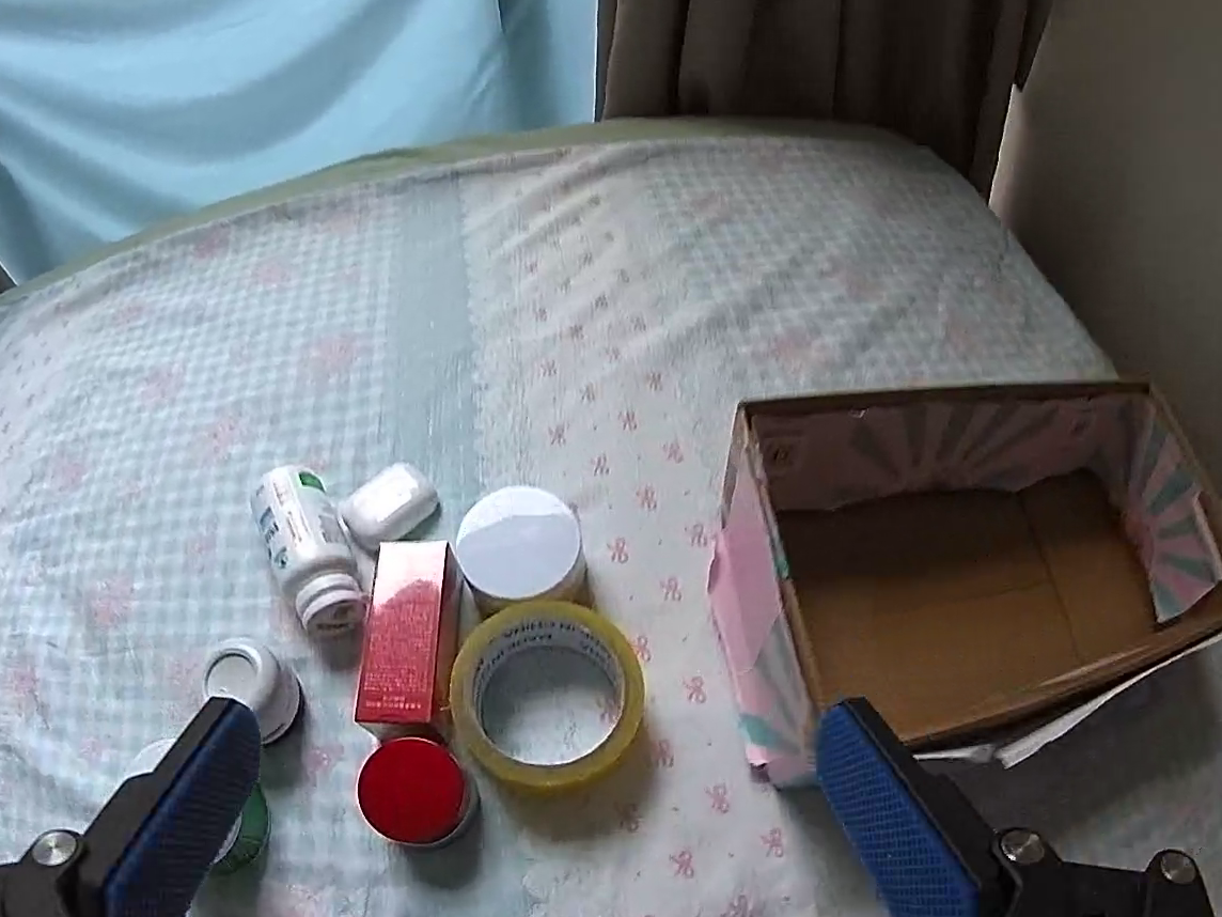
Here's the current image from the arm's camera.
Left or right: which way does the white bottle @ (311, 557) travel to reach the cardboard box @ (964, 557) in this shot?
right

With the cardboard box @ (964, 557) as the goal, is the required motion of the red box @ (401, 687) to the left or to the right in the image?
right

To bring the white lid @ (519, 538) to the white bottle, is the motion to the right or to the left in the image?
left

Is the white lid less wide than 200 millimeters?
Yes

With the white lid as the fixed target, is the red box @ (401, 687) moved down or up in the image?
up

